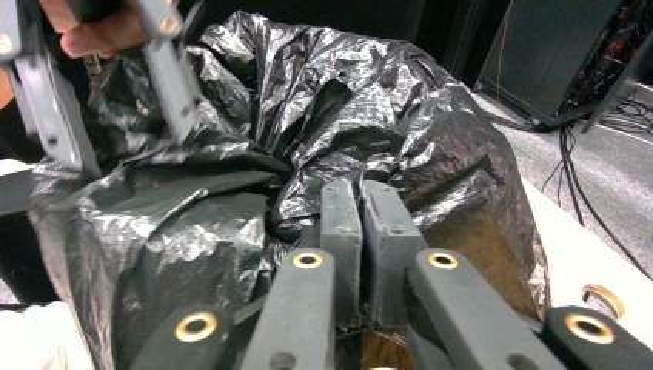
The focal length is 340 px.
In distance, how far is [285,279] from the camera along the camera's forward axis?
2.59 inches

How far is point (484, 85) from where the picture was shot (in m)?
1.819

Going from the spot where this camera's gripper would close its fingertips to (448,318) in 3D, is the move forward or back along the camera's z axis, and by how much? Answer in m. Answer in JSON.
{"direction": "back", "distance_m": 0.055}

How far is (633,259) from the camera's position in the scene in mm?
1196

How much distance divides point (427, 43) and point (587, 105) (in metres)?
0.872

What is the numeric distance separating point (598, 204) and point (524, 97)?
2.045 feet

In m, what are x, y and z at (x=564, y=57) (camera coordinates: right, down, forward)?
(1.064, -0.564, 1.480)

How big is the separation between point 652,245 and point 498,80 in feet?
3.195

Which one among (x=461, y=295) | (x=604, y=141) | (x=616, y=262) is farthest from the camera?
(x=604, y=141)

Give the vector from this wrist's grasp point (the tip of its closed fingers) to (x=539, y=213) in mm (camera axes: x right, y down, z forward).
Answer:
(323, 38, 403)

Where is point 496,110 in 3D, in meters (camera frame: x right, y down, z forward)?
(0.924, -0.401, 1.802)

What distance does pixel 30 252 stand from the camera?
1.601ft

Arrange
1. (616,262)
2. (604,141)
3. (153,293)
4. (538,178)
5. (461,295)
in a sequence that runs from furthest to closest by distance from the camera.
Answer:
(604,141) → (538,178) → (616,262) → (153,293) → (461,295)

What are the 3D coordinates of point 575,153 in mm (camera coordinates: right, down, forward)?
(1205, -150, 1605)

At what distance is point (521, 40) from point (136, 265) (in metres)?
1.860

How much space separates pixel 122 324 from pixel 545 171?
5.769ft

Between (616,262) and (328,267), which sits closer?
(328,267)

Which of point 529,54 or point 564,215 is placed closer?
point 564,215

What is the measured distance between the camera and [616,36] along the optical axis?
153.5 centimetres

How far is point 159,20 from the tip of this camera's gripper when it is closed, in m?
0.109

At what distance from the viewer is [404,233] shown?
80 mm

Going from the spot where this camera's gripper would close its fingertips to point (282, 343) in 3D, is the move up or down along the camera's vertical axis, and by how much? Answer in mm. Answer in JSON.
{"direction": "down", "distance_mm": 18}

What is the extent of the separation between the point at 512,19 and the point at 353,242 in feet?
5.995

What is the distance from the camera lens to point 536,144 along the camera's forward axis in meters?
1.651

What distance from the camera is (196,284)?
0.128 m

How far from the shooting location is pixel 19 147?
1206mm

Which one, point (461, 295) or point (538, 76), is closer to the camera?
point (461, 295)
